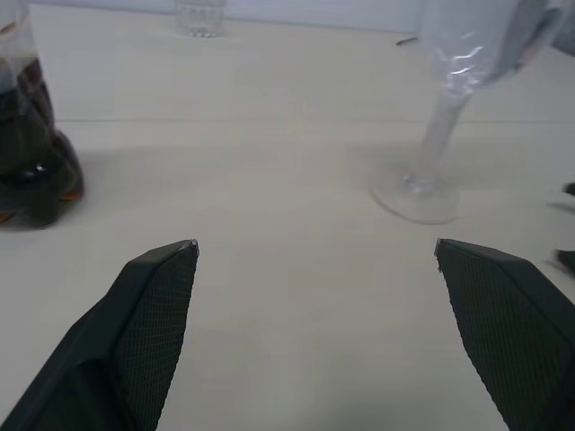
Q: what depth is the surface at [459, 192] at
Measure in inches.
A: Relative to the camera, the surface at [459, 192] sits at a depth of 11.0 inches.
Q: what depth is the surface at [197, 26] at
Measure in inches.
A: Relative to the camera, the surface at [197, 26] sits at a depth of 19.7 inches.
Q: what depth is the surface at [277, 417] at
Measure in inches.
A: Relative to the camera, the surface at [277, 417] sits at a depth of 4.8 inches.
Q: what depth is the surface at [112, 330] at
Measure in inches.
A: Relative to the camera, the surface at [112, 330] sits at a depth of 2.3 inches.
